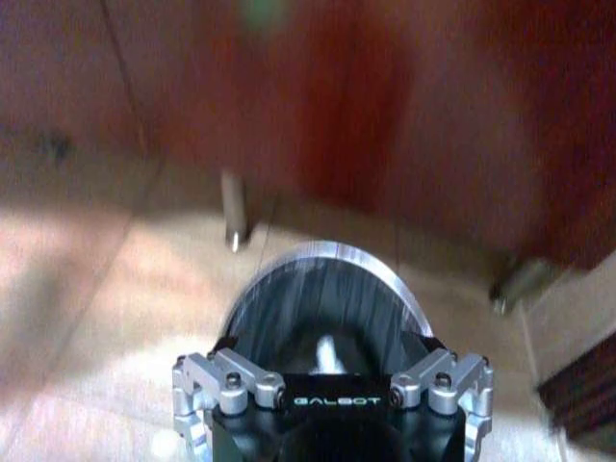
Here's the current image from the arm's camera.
Q1. What's the distance from my viewpoint to the bin @ (289,289)? In inches, please.
A1. 15.7

Q2. Camera distance of the surface at (549,220)? In inches, please.
A2. 17.5

Q3. Give me the depth of the surface at (279,90). In inches, please.
A3. 15.0

Q4. What's the distance to the surface at (295,295) from the camera position? In inches, please.
A4. 16.2

Q5. From where this photo was taken, how far away is the surface at (518,47)? In inches, please.
A5. 12.6

Q6. Going by depth from the camera, is the surface at (293,96) the nearer one relative to the surface at (345,357)? (yes/no)
A6. Yes.

Q7. For this image, determine the depth of the surface at (516,206). In inches, please.
A7. 17.2

Q8. Checking: how far is the bin @ (289,289) from the surface at (345,357)? In inches, please.
A8. 4.7

